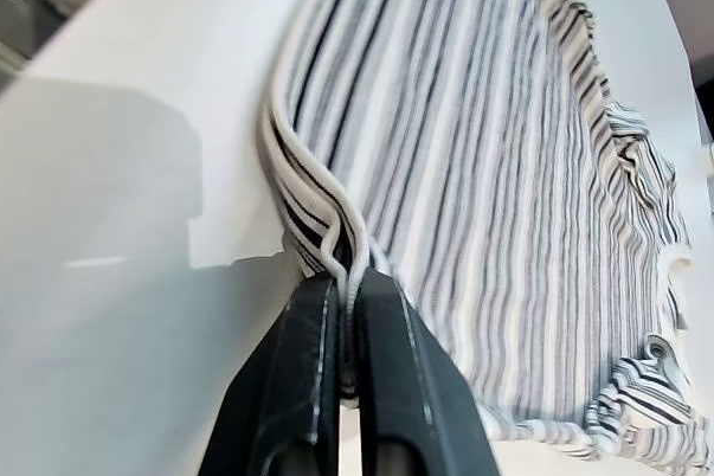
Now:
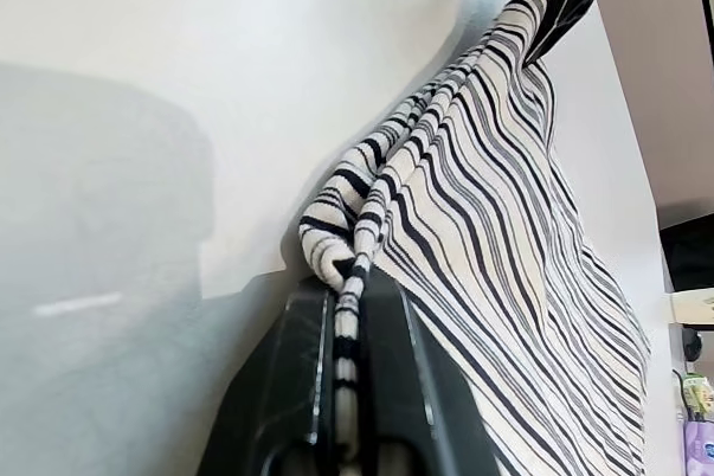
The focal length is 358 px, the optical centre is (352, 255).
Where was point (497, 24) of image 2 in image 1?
out of view
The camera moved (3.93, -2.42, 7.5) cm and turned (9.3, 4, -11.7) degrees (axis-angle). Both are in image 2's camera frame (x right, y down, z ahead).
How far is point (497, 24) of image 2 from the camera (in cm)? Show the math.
Match in image 1: out of view, so can't triangulate
Depth by eye ~ 18.1 cm
